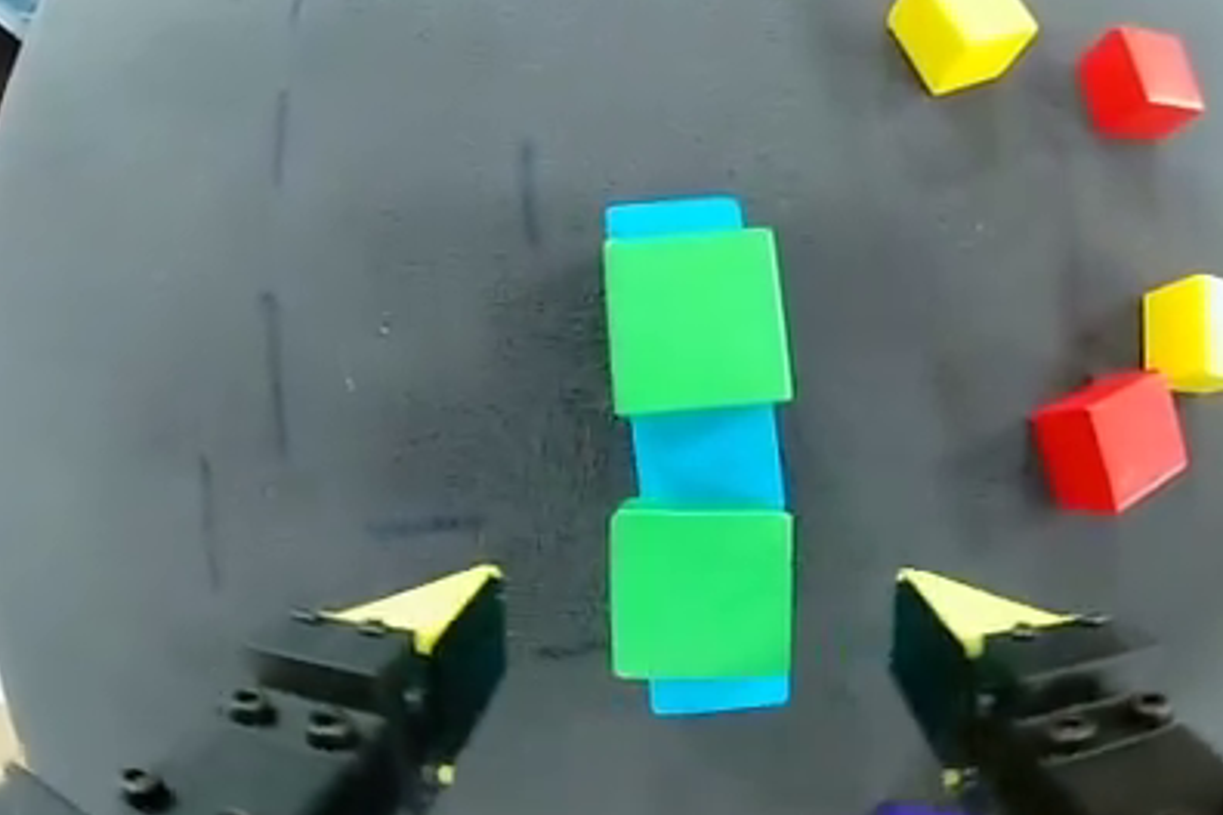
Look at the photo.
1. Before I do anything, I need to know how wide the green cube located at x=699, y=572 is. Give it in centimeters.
3.0 centimeters.
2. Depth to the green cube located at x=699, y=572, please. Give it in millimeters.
103 millimeters.
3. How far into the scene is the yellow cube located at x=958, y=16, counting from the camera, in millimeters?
156 millimeters.
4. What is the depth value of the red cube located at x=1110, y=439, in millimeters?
140 millimeters.
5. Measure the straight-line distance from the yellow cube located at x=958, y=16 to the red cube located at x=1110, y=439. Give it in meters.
0.121 meters.
